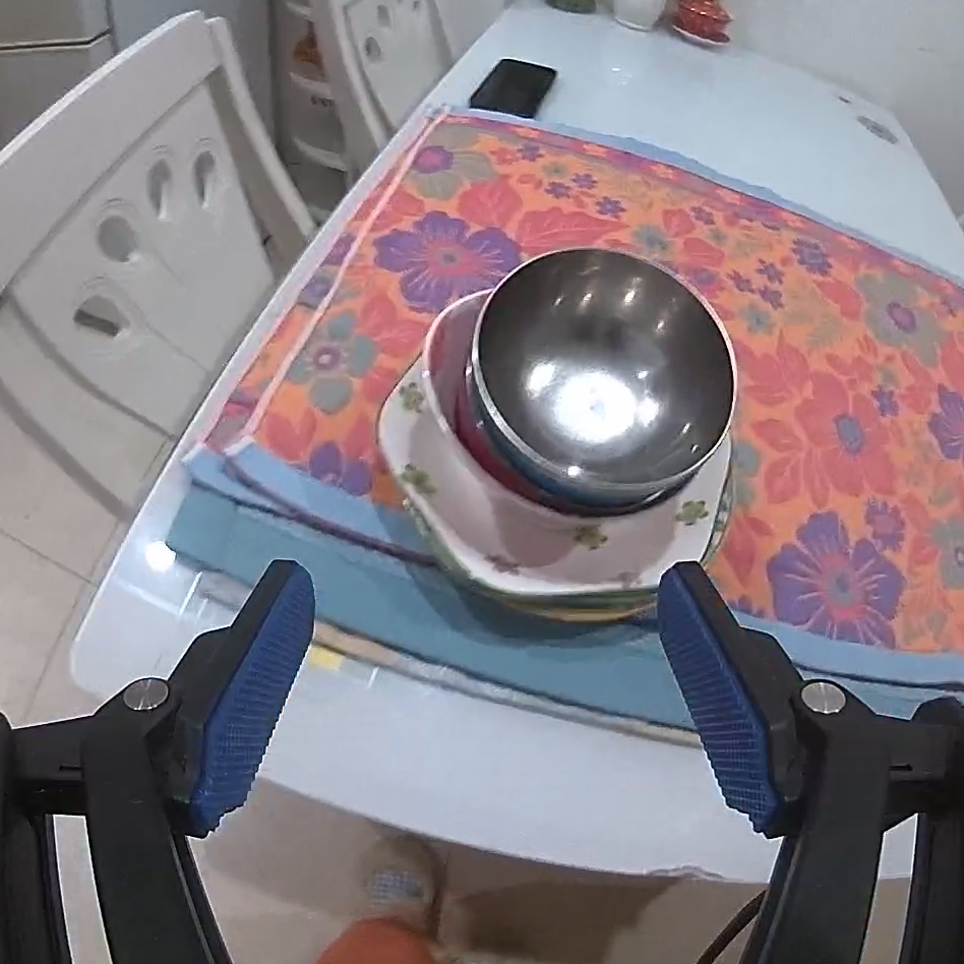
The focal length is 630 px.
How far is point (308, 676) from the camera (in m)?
0.294
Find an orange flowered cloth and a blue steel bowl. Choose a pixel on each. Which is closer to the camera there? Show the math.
Orange flowered cloth: at (902, 511), depth ≈ 38.4 cm
Blue steel bowl: at (602, 369), depth ≈ 28.9 cm
Compare the depths: 28.9 < 38.4
Closer to the camera: blue steel bowl
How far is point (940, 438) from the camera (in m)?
0.432
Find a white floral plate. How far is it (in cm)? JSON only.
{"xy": [506, 544], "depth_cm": 30.7}
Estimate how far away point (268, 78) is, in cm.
123.7
